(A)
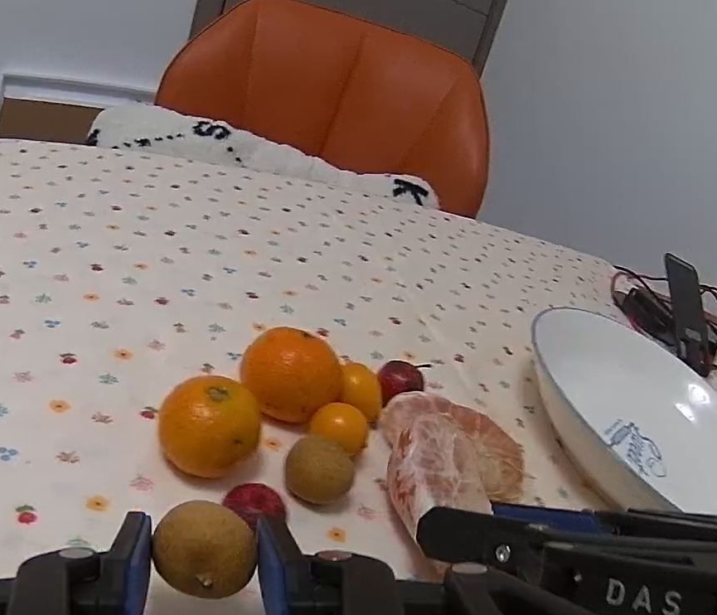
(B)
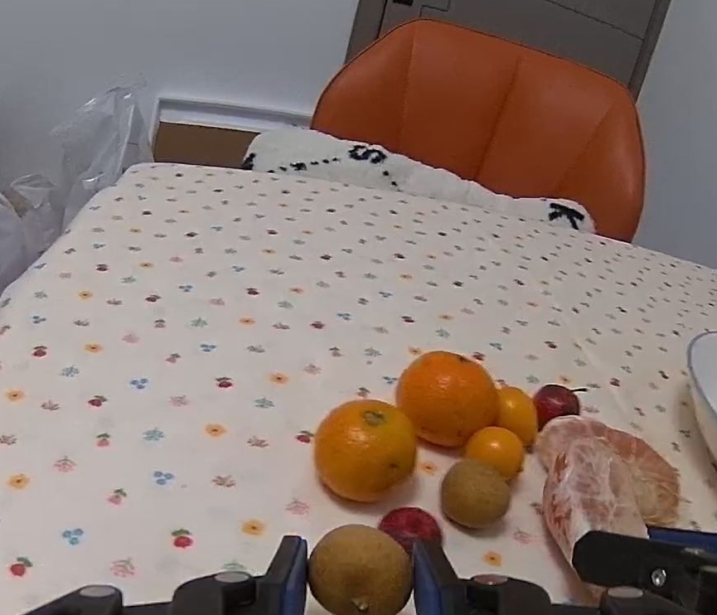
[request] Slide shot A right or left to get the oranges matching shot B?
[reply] right
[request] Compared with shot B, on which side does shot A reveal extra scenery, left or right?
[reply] right
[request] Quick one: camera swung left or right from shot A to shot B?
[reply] left
